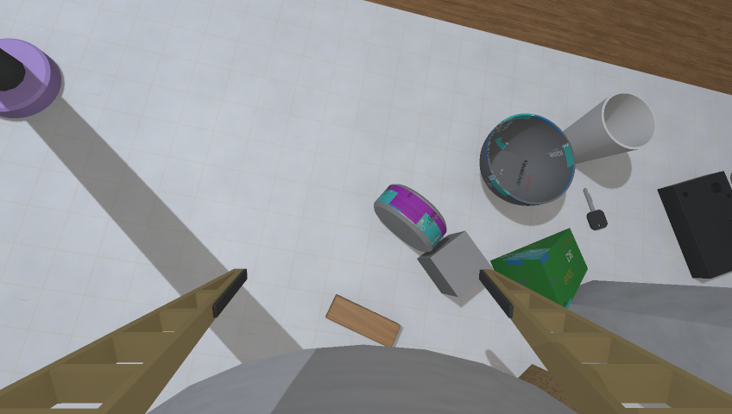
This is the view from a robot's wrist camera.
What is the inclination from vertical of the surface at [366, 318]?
around 90°
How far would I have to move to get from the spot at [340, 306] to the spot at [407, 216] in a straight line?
around 13.3 centimetres
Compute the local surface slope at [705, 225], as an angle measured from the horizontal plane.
around 0°
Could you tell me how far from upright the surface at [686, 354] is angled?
around 0°
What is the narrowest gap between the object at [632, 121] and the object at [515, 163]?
around 2.5 centimetres
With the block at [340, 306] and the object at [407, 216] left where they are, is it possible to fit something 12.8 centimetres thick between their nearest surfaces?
no
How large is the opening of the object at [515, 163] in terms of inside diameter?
around 10.9 centimetres
